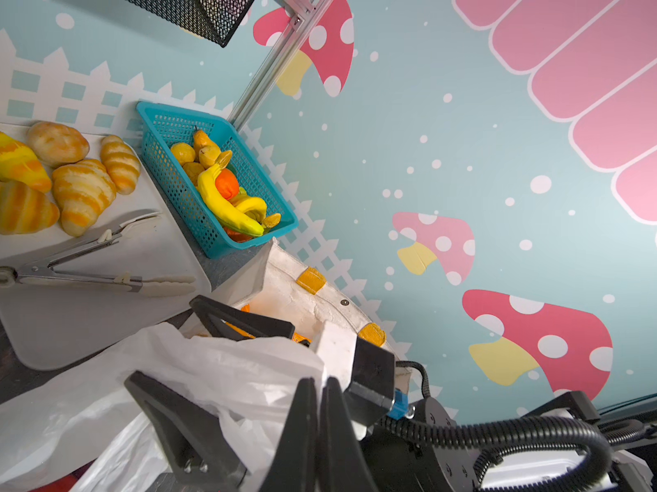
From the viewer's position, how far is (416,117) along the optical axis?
0.58m

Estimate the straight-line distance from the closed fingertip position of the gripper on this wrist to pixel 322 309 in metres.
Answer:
0.36

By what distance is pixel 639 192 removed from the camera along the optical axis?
473mm

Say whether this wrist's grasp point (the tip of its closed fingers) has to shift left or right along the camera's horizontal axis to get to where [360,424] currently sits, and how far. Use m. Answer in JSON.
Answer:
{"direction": "right", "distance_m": 0.021}

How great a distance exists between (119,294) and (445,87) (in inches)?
26.71

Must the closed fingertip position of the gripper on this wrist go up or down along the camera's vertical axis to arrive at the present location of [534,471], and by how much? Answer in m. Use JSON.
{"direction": "down", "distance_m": 0.154}

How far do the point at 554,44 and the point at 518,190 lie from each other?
22.9cm

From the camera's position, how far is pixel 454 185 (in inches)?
22.86

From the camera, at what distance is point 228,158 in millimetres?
558

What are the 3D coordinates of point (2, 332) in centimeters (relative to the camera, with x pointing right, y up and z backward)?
(-38.0, -9.4, -30.7)

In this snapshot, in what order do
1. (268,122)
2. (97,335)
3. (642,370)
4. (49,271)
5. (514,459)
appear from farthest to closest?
(268,122)
(642,370)
(97,335)
(49,271)
(514,459)

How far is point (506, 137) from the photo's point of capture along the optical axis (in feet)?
1.73

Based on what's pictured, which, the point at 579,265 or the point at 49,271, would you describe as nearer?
the point at 49,271

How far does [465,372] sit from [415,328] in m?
0.14

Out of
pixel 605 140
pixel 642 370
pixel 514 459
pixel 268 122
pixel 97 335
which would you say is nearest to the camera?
pixel 514 459

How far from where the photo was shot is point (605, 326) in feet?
1.75

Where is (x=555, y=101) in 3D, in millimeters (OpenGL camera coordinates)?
(394, 236, -489)

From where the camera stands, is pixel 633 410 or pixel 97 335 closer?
pixel 97 335

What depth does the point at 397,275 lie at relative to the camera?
0.67 meters

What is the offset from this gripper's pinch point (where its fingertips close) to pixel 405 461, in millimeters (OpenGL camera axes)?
(53, -80, -87)

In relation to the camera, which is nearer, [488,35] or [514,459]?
[514,459]

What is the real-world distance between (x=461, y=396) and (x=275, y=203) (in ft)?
2.07

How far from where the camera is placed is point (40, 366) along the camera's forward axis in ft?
1.03

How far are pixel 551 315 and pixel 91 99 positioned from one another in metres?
0.95

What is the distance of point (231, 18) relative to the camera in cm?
34.7

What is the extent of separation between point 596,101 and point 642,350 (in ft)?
1.37

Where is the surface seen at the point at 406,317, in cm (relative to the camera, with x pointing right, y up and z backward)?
(18.9, -16.1, -68.5)
